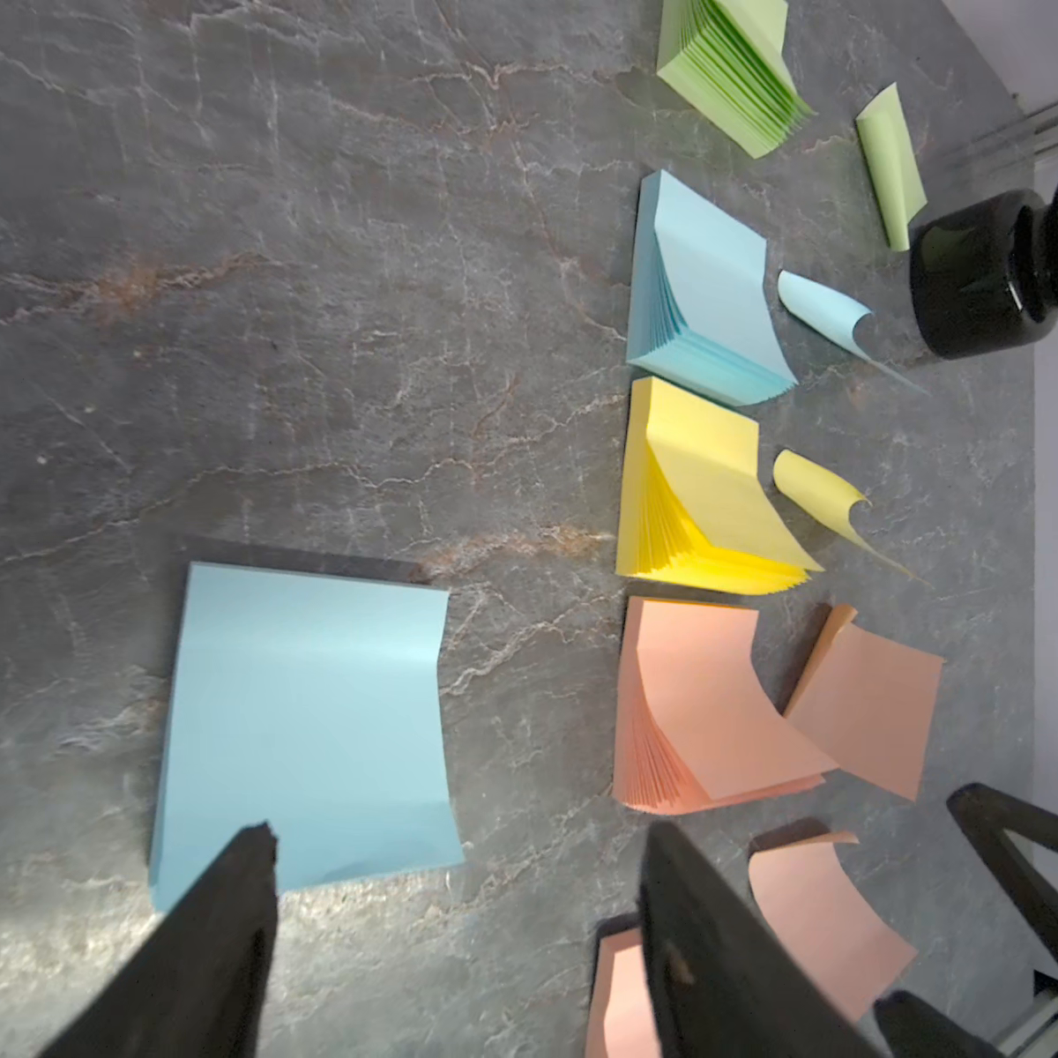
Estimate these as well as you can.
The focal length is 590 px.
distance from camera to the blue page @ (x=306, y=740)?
Around 0.167 metres
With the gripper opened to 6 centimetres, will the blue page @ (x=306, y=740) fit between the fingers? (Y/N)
N
